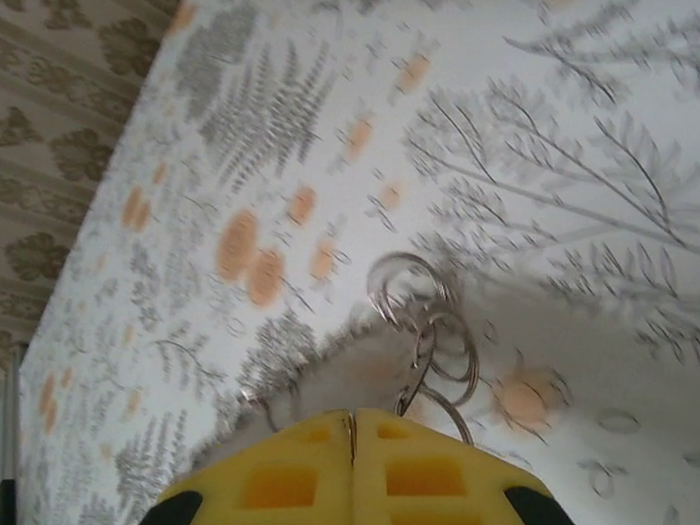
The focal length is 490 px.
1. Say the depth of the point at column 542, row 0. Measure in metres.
Depth: 0.161 m.
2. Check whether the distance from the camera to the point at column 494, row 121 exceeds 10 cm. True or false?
True.
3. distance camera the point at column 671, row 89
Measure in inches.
Estimated at 4.8 in.
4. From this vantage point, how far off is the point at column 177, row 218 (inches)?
It's 13.5 in away.
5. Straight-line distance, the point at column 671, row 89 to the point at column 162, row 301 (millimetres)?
I get 295 mm.
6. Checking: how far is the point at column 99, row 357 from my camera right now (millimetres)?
Roughly 385 mm from the viewpoint.
